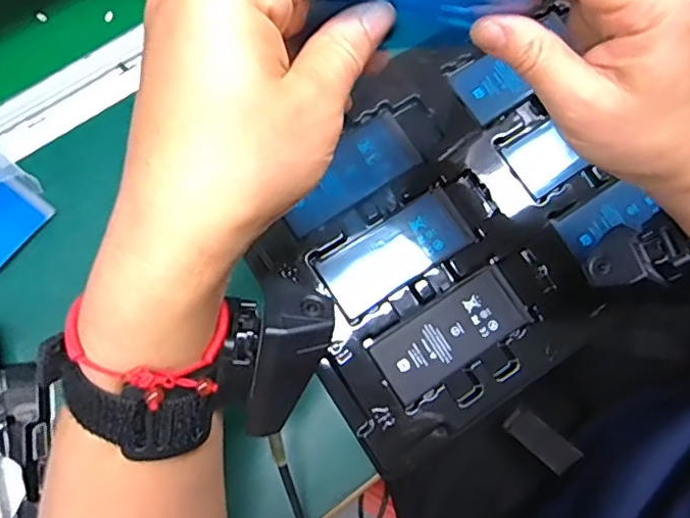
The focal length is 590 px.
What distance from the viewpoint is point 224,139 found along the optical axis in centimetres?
16.6

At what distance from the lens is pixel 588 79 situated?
0.780 ft

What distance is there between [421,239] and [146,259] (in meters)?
0.23

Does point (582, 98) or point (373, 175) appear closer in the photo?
point (582, 98)

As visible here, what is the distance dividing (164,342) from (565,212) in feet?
0.95

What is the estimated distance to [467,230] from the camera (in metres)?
0.39

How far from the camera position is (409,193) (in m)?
0.39

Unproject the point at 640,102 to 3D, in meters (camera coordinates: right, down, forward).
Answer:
(0.117, -0.062, 0.231)

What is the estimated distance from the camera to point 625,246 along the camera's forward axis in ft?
0.98

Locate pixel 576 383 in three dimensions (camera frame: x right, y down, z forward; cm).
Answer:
(21.2, 11.4, 53.6)

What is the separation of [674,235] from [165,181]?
0.25 meters

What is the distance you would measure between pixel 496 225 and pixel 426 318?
79 mm

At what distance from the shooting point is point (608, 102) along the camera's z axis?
9.24 inches

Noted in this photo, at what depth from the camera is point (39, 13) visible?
0.41 metres

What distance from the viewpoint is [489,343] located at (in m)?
0.37

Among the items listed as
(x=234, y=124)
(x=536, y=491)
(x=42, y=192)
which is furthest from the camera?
(x=536, y=491)

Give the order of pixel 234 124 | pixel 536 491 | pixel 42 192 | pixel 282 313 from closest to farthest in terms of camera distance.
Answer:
pixel 234 124 → pixel 282 313 → pixel 42 192 → pixel 536 491

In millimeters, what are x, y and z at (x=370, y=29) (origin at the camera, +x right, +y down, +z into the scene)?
(9, -81, 208)

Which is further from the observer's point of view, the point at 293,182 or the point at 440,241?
the point at 440,241

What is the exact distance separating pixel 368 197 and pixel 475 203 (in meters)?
0.07

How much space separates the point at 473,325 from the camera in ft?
1.22

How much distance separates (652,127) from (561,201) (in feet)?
0.50

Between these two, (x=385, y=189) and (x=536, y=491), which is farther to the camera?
(x=536, y=491)
